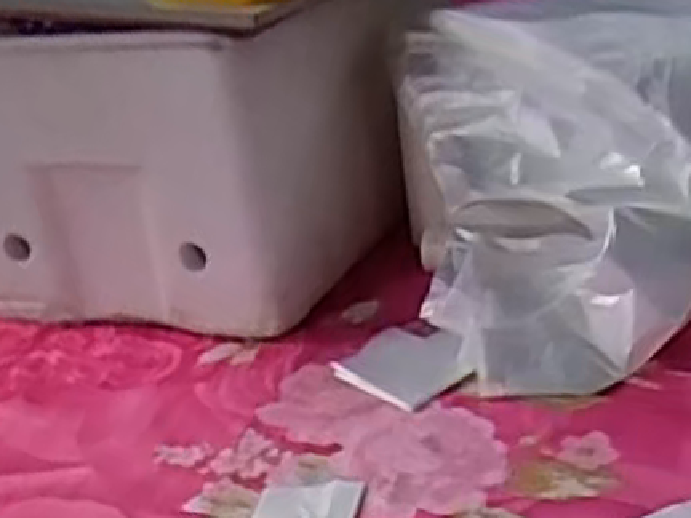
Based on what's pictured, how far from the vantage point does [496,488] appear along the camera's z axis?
2.160 ft

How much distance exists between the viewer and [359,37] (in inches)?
35.67

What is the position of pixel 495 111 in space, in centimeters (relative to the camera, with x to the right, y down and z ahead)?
(11.1, -11.0, 85.3)

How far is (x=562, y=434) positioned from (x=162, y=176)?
0.34m

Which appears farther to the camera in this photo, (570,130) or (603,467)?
(570,130)

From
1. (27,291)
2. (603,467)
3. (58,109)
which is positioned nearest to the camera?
(603,467)

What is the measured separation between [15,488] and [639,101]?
484 mm

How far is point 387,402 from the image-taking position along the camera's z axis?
762 mm

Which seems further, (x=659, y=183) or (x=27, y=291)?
(x=27, y=291)

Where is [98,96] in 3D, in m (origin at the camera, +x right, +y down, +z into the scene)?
(-0.166, -0.109, 0.801)

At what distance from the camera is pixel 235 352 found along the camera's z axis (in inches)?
33.37

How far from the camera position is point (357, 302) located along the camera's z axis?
0.90m

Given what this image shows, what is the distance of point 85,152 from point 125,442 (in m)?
0.21

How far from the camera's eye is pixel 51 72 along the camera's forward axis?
80.0cm

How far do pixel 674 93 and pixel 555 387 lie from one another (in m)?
0.23

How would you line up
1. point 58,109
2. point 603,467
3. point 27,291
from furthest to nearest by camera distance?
1. point 27,291
2. point 58,109
3. point 603,467

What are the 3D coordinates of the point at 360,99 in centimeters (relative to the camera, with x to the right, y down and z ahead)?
(1.2, -12.5, 91.1)

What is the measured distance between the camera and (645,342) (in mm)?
747

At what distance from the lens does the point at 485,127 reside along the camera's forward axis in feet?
2.80

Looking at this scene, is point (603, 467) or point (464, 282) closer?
point (603, 467)

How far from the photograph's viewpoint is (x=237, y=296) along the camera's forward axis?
0.86 m

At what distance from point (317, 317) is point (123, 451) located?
7.86 inches

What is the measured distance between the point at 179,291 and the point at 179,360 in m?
0.06
